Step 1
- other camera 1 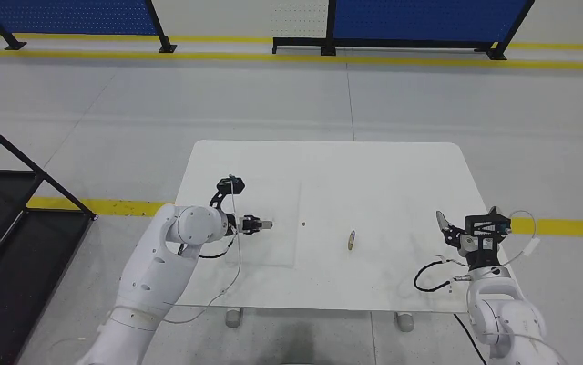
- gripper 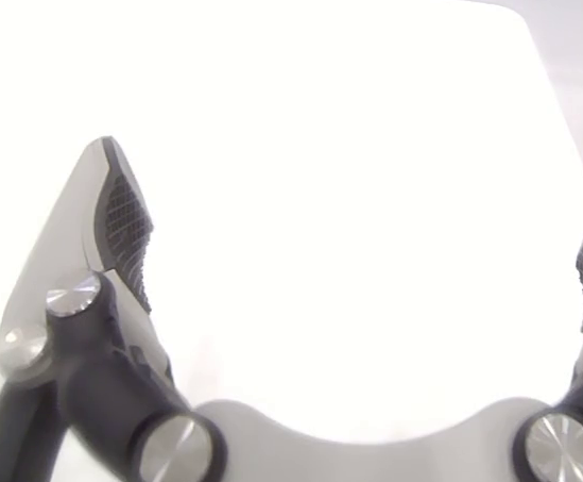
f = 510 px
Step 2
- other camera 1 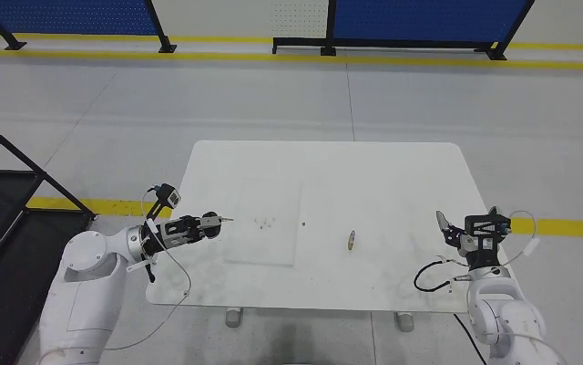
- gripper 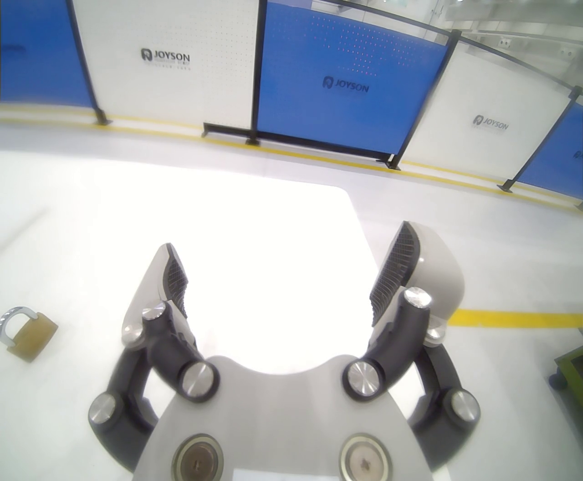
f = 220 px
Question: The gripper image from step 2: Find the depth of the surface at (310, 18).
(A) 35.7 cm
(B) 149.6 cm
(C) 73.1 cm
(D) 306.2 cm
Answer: B

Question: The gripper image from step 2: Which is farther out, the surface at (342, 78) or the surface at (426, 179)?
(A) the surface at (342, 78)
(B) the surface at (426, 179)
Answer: B

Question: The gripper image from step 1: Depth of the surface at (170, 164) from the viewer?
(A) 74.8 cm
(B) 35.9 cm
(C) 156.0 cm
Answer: B

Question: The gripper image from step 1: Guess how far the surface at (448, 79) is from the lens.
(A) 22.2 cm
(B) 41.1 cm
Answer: B

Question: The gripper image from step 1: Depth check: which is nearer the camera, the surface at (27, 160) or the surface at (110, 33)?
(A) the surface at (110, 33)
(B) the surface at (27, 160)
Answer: B

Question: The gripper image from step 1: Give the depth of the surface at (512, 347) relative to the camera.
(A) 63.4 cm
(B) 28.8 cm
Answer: B

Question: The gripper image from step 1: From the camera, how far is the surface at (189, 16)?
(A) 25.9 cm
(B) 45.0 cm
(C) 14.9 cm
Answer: B

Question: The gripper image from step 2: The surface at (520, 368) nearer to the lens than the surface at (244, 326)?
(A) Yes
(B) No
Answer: B

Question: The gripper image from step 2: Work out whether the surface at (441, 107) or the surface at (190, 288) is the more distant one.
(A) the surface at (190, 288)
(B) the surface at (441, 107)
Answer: B

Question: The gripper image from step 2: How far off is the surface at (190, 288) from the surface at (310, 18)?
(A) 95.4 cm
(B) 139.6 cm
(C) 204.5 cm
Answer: C

